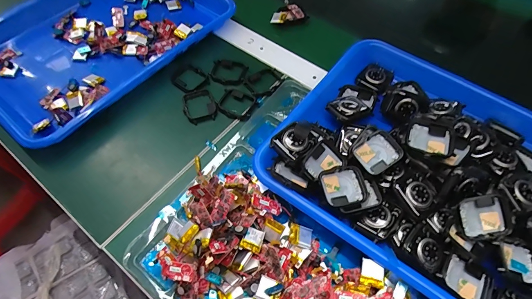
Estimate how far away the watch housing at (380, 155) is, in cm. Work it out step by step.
Opposite edges: (359, 164), (393, 138)
Actual size ≈ 4.2 cm
Size in pixels = sqrt((393 - 359)^2 + (164 - 138)^2) = 43 px
Focal length ≈ 320 px
Depth = focal length * actual size / size in pixels = 320 * 4.2 / 43 = 31.3 cm
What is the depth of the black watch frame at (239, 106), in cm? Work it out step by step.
Opposite edges: (221, 97), (250, 114)
Actual size ≈ 4.1 cm
Size in pixels = sqrt((250 - 221)^2 + (114 - 97)^2) = 34 px
Depth = focal length * actual size / size in pixels = 320 * 4.1 / 34 = 38.6 cm
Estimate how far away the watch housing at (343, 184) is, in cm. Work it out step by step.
Opposite edges: (323, 191), (364, 180)
Actual size ≈ 3.9 cm
Size in pixels = sqrt((364 - 323)^2 + (191 - 180)^2) = 42 px
Depth = focal length * actual size / size in pixels = 320 * 3.9 / 42 = 29.7 cm
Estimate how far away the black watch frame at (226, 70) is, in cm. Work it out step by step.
Opposite edges: (210, 72), (247, 72)
Actual size ≈ 4.8 cm
Size in pixels = 247 - 210 = 37 px
Depth = focal length * actual size / size in pixels = 320 * 4.8 / 37 = 41.5 cm
